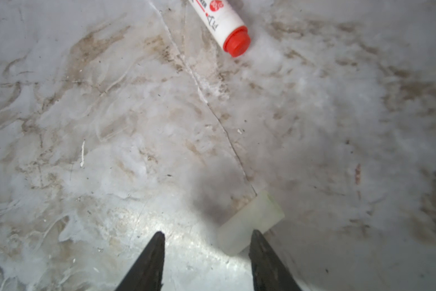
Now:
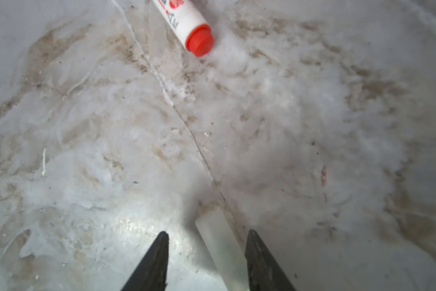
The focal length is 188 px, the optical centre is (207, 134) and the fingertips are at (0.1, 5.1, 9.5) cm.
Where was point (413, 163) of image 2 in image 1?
out of view
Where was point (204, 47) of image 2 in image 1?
[241, 48]
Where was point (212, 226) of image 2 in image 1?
[242, 220]
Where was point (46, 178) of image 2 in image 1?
[84, 169]
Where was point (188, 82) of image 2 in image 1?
[223, 81]
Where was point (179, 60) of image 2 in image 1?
[214, 60]
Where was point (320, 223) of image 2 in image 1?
[353, 220]
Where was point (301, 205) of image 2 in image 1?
[334, 202]
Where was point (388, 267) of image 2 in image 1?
[424, 267]
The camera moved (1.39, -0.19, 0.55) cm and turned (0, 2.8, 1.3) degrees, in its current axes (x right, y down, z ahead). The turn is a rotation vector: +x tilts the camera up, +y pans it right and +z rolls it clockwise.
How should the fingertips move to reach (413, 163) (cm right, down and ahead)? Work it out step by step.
In image 1: out of view, so can't triangulate
Depth ≈ 8.4 cm
Right of the camera = (x - centre x) * depth / focal length = (413 - 207) * 8.4 / 188 = 9.2 cm
Down from the camera = (y - centre y) * depth / focal length = (163 - 134) * 8.4 / 188 = 1.3 cm
From the fingertips = (right, down, depth) - fingertips = (9.2, 1.3, 8.4) - (0.1, 5.1, 9.5) = (9.1, -3.8, -1.1) cm
Between the fingers? no
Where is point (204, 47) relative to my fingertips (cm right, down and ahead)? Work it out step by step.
In image 1: (241, 48)
Lens distortion: small
With the camera's turn undone = (241, 48) rotated by (0, -2.8, -1.3) degrees = (230, 48)
Disparity in x = 230 - 204 = 26 px
Pixels from centre = 230 - 207 = 23 px
Depth = (focal length * move right - pixels from centre * move ahead) / disparity = (188 * 1.39 - 23 * 0.55) / 26 = (261.32 - 12.65) / 26 = 248.67 / 26 = 9.6 cm
Right of the camera ≈ -0.2 cm
Down from the camera ≈ -4.1 cm
From the fingertips = (right, down, depth) - fingertips = (-0.2, -4.1, 9.6) - (0.1, 5.1, 9.5) = (-0.3, -9.2, 0.1) cm
Between the fingers? no
